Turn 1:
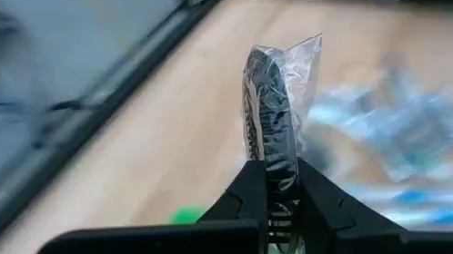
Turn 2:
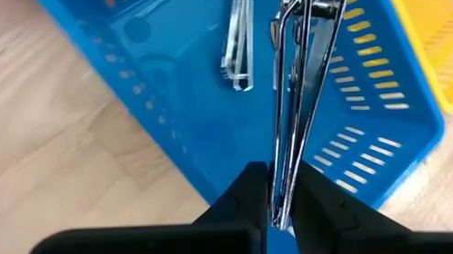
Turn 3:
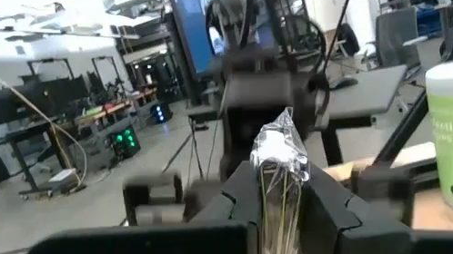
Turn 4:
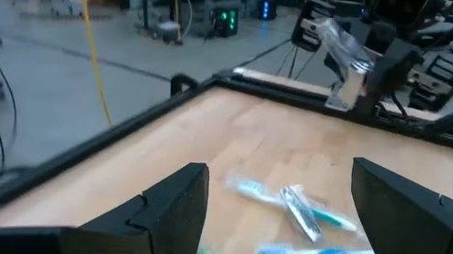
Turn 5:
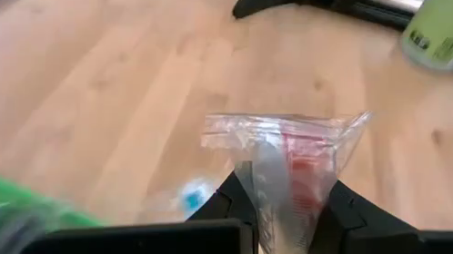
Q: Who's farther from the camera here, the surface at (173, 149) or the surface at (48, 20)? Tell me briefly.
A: Farther: the surface at (48, 20)
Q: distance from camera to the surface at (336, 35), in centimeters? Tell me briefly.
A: 48.7 centimeters or so.
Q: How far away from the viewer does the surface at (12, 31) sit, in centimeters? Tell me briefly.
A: About 38.9 centimeters from the camera.
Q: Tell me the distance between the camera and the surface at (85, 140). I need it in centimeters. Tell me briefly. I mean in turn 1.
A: Looks like 37.4 centimeters.
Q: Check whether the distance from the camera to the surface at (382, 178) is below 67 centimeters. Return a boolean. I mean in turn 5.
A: true
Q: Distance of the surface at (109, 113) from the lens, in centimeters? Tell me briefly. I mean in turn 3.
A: Approximately 504.9 centimeters.
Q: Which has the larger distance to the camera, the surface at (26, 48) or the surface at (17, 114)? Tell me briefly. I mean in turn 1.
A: The surface at (26, 48).
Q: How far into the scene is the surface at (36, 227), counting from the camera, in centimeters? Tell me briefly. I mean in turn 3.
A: Depth: 320.1 centimeters.
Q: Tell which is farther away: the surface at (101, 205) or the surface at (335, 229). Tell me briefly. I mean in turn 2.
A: the surface at (101, 205)
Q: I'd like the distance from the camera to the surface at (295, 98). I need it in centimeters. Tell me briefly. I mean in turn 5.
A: Roughly 38.1 centimeters from the viewpoint.
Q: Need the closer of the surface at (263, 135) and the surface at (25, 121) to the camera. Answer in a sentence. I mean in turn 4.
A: The surface at (263, 135) is nearer.
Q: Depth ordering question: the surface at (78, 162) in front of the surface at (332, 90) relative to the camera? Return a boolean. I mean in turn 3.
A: false
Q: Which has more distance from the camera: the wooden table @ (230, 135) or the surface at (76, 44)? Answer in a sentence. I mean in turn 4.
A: That's the surface at (76, 44).
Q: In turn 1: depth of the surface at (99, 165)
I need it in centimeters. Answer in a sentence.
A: It's about 34.9 centimeters away.
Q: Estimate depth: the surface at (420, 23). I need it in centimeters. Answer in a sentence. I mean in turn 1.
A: It's about 42.2 centimeters away.
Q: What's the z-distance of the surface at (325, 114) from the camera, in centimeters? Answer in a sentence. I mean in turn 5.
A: Its depth is about 37.1 centimeters.
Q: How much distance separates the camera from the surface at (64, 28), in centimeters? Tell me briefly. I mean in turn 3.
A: Close to 525.2 centimeters.
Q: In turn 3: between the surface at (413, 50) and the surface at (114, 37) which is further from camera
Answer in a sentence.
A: The surface at (114, 37) is further.
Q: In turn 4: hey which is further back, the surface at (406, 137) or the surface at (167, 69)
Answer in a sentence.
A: The surface at (167, 69) sits farther back.
